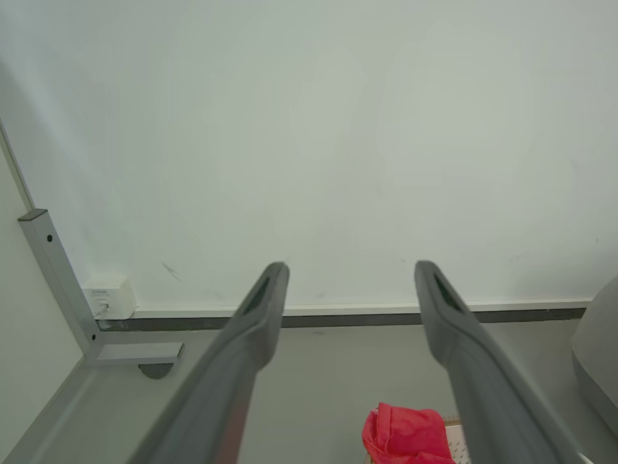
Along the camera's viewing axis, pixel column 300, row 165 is 643 mm out.
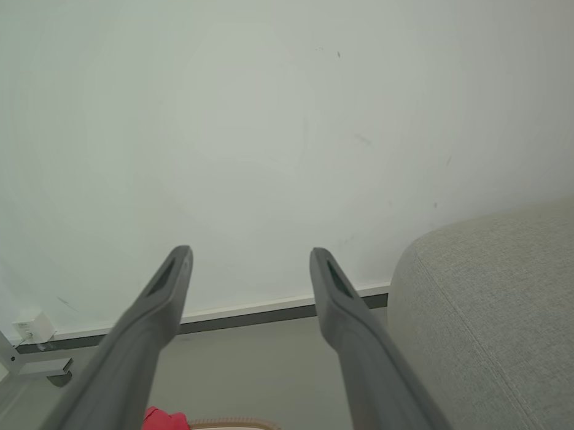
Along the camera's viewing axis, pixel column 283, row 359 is 701 mm out.
